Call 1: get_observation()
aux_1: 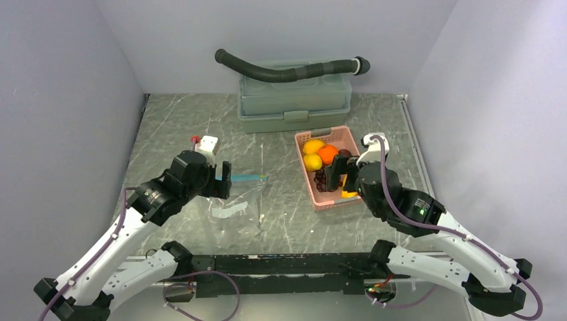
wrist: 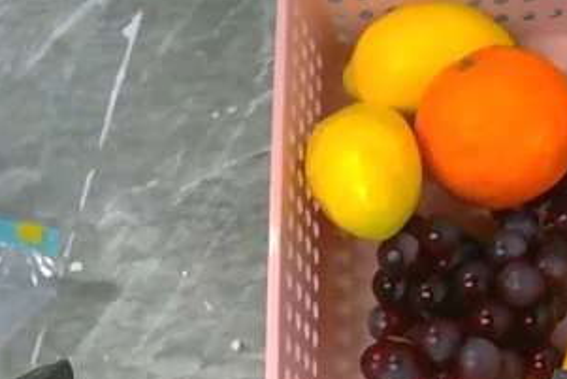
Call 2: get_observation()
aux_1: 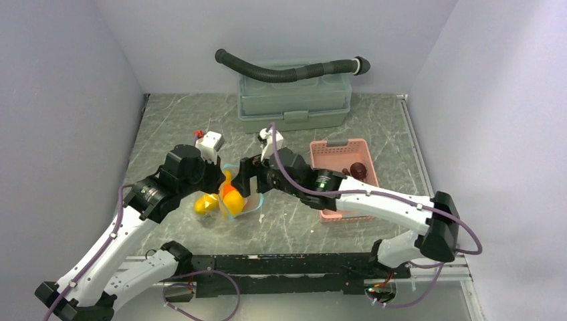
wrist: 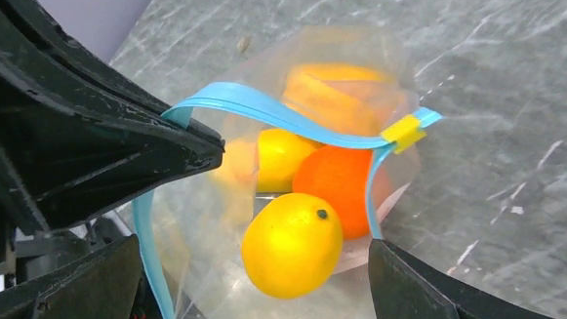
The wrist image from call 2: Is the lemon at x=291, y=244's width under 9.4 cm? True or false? true
